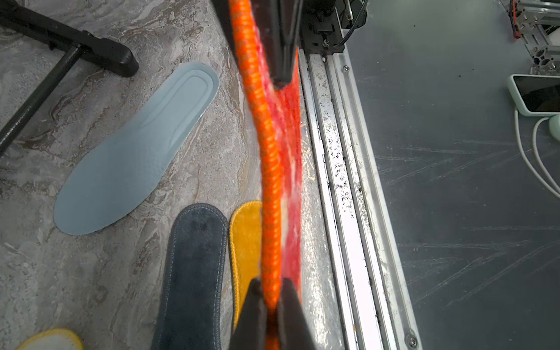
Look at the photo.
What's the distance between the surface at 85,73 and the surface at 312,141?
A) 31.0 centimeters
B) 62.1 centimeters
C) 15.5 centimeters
A
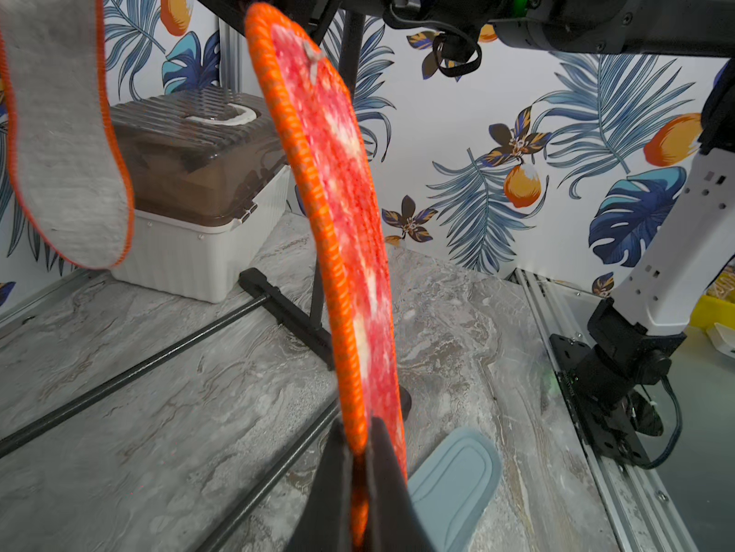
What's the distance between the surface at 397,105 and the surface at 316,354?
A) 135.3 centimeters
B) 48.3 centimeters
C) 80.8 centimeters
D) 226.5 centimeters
B
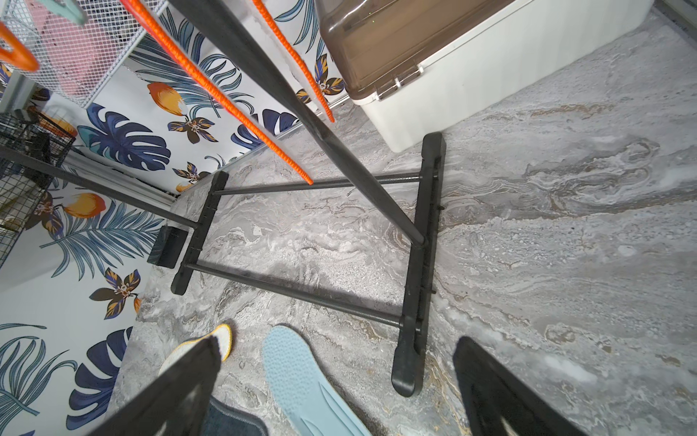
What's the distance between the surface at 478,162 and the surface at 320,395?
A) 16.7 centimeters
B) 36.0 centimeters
B
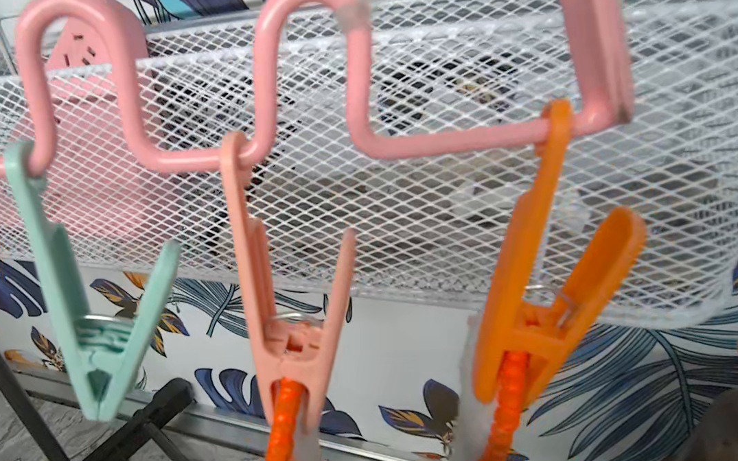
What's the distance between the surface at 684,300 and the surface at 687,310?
0.4 centimeters
